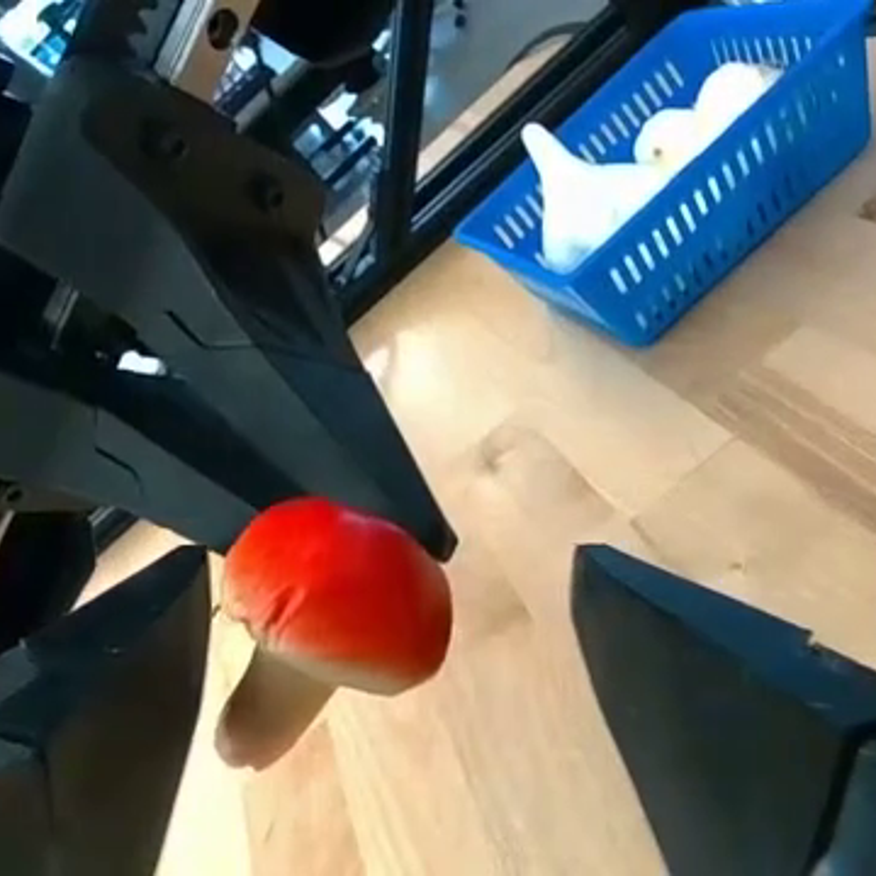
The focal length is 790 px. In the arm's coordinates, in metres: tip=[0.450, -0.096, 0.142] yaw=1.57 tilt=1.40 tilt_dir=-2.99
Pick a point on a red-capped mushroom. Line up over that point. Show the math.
Red-capped mushroom: at (334, 592)
Going straight down, the gripper lands at: (407, 584)
Gap right in the image ~ 0.003 m
Gap up in the image ~ -0.019 m
Image right, in the arm's axes = (cos(yaw), sin(yaw)) = (cos(1.57), sin(1.57)) = (0.001, 1.000)
Image up, in the arm's axes = (-sin(yaw), cos(yaw)) = (-1.000, 0.001)
Move = gap right * image right + gap up * image up = 0.003 * (0.001, 1.000) + (-0.019) * (-1.000, 0.001) = (0.019, 0.003) m
New position = tip + move = (0.450, -0.096) + (0.019, 0.003) = (0.469, -0.093) m
Length of the move = sqrt(0.019**2 + 0.003**2) = 0.019 m
Lined up already (within 0.02 m)? 0.019 < 0.02, so yes
